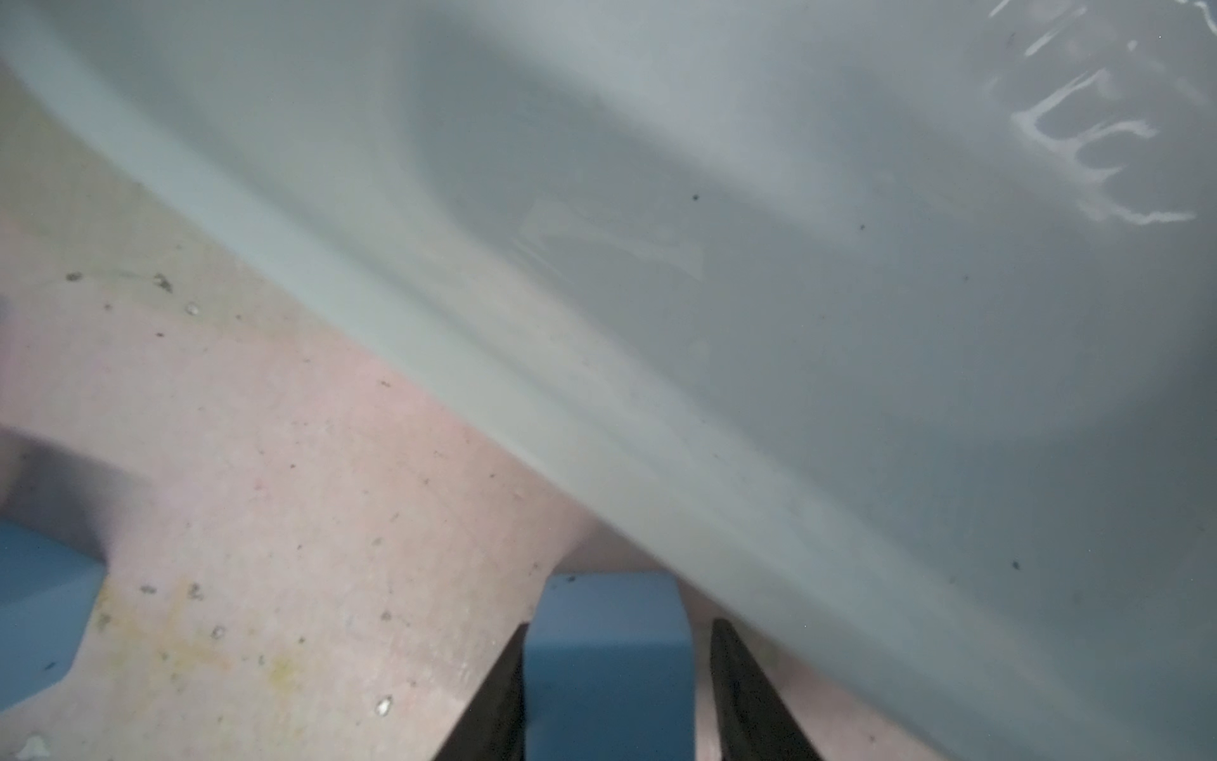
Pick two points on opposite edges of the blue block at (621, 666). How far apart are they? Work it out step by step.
Real size ~ 3.0 cm
Edge pixels: (523, 667), (693, 666)
Apparent size = sqrt((693 - 523)**2 + (667 - 666)**2) = 170 px
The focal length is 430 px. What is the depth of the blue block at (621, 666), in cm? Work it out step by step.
Depth = focal length * real size / apparent size = 430 * 3.0 / 170 = 7.6 cm
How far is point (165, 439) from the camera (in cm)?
10.3
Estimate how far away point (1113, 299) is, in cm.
10.2
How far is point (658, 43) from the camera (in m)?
0.099
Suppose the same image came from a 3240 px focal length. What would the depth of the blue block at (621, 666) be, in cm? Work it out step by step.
Depth = focal length * real size / apparent size = 3240 * 3.0 / 170 = 57.2 cm
